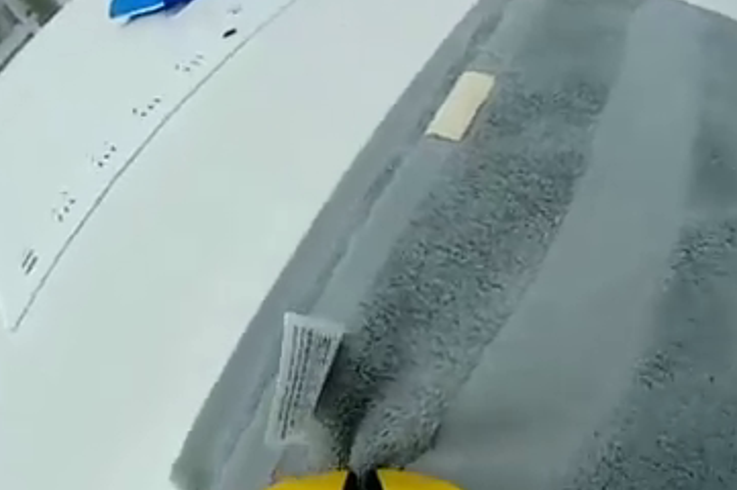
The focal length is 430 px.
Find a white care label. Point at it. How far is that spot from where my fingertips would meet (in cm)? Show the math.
Where the fingertips would meet: pixel (371, 442), depth ≈ 12.4 cm
White care label: pixel (305, 376), depth ≈ 12.6 cm
Ahead = object depth − fingertip depth = 12.6 − 12.4 = 0.2 cm
Right of the fingertips ≈ -2.0 cm
Down from the fingertips ≈ -2.0 cm
Distance = √(ahead² + right² + down²) = √(0.2² + (-2.0)² + (-2.0)²) = 2.8 cm
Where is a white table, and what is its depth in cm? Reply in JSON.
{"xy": [88, 268], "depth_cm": 18.9}
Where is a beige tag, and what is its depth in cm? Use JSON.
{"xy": [458, 105], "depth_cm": 17.2}
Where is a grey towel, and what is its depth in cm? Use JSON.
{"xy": [637, 268], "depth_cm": 12.2}
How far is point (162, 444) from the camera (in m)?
0.141
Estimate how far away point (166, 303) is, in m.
0.167
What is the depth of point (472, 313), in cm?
12.8
